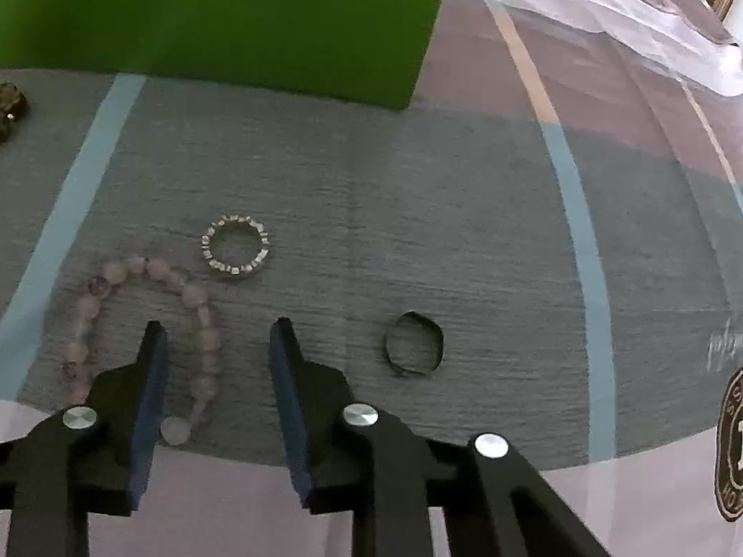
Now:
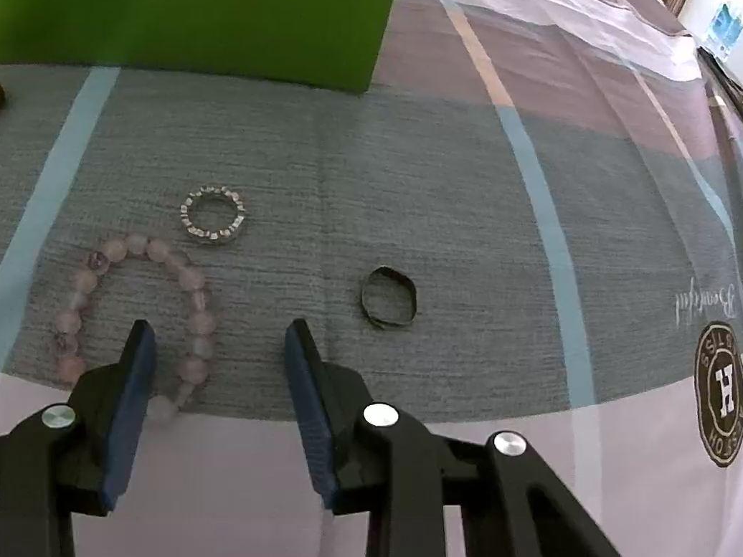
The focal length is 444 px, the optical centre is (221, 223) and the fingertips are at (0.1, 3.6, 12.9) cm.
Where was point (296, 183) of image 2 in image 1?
[322, 212]
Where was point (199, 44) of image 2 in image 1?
[228, 54]
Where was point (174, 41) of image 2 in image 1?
[202, 50]
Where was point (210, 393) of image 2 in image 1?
[222, 435]
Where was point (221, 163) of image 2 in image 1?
[245, 187]
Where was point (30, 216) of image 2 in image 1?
[47, 239]
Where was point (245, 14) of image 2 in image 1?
[277, 24]
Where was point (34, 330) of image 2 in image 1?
[48, 361]
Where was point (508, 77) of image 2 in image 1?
[554, 88]
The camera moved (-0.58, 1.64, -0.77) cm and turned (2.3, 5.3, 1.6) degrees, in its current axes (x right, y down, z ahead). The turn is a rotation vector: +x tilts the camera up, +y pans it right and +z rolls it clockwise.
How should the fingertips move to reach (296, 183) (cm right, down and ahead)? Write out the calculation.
Same point in image 1: (322, 212)
Lens distortion: small
With the camera's turn undone = (322, 212) rotated by (-2.3, -5.3, -1.6) degrees = (279, 228)
Parallax in y = 228 - 183 = 45 px
Pixels from centre = 228 - 223 = 5 px
Depth = (focal length * move down - pixels from centre * move ahead) / parallax = (444 * 1.64 - 5 * (-0.77)) / 45 = (728.16 - (-3.85)) / 45 = 732.01 / 45 = 16.3 cm
Right of the camera = (x - centre x) * depth / focal length = (296 - 221) * 16.3 / 444 = 2.8 cm
Down from the camera = (y - centre y) * depth / focal length = (183 - 223) * 16.3 / 444 = -1.5 cm
From the fingertips = (right, down, depth) - fingertips = (2.8, -1.5, 16.3) - (0.1, 3.6, 12.9) = (2.7, -5.1, 3.4) cm
If I closed now, would that point be between the fingertips? no
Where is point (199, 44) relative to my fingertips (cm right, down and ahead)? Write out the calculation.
Same point in image 1: (228, 54)
Lens distortion: too large to triangulate
Depth by eye: about 18.5 cm
Right of the camera: about -1.0 cm
Down from the camera: about -7.9 cm
From the fingertips = (right, down, depth) - fingertips = (-1.0, -7.9, 18.5) - (0.1, 3.6, 12.9) = (-1.1, -11.5, 5.6) cm
If I closed now, would that point be between the fingertips? no
